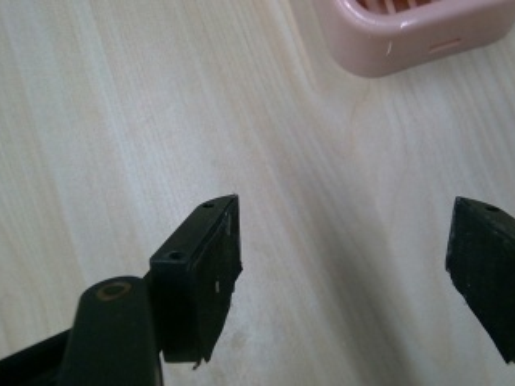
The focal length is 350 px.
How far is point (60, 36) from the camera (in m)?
0.164
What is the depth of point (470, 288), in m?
0.082
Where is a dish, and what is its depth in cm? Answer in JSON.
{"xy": [419, 31], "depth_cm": 12.4}
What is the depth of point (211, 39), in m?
0.160
